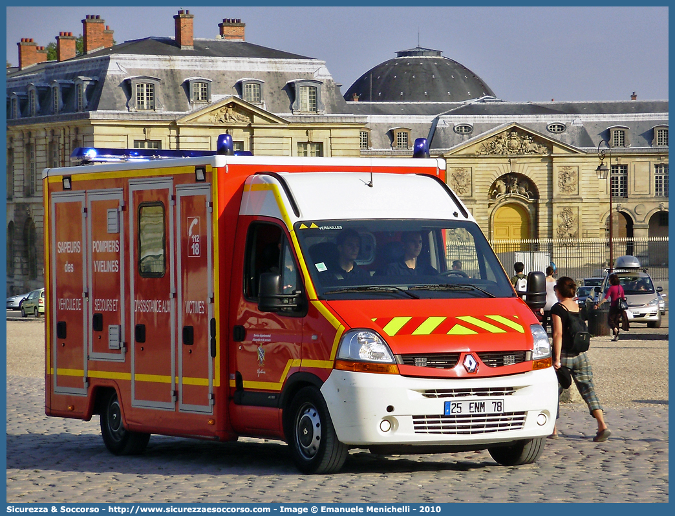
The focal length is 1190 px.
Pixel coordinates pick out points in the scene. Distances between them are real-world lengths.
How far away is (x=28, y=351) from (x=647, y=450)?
18596 millimetres

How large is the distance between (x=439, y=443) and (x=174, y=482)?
1998 mm

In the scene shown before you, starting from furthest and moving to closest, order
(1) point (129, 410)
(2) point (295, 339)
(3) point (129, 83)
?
(3) point (129, 83) → (1) point (129, 410) → (2) point (295, 339)

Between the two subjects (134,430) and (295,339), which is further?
(134,430)

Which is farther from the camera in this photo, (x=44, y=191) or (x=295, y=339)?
(x=44, y=191)

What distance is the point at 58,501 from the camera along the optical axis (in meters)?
8.09

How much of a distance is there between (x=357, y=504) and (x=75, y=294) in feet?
16.2

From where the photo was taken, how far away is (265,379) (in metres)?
9.33

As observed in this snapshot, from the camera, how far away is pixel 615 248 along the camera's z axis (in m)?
69.8

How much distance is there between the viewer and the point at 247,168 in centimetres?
983

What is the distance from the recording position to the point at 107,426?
36.7ft

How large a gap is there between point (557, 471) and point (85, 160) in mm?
5520

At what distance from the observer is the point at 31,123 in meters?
67.6

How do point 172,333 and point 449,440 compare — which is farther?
point 172,333

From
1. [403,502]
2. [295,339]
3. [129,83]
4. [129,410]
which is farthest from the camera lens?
[129,83]

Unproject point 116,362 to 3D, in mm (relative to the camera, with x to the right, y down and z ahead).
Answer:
(-2030, 957, 10867)

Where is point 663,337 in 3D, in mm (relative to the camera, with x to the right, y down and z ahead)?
(7765, 1901, 28219)

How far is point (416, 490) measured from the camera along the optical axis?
8.10 m

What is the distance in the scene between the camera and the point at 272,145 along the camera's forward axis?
6762 centimetres

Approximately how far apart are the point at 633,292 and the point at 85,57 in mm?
42357

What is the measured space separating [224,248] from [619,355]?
14.4m

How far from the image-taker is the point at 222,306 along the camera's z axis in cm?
966

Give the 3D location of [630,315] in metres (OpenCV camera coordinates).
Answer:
(7.93, 1.55, 32.12)
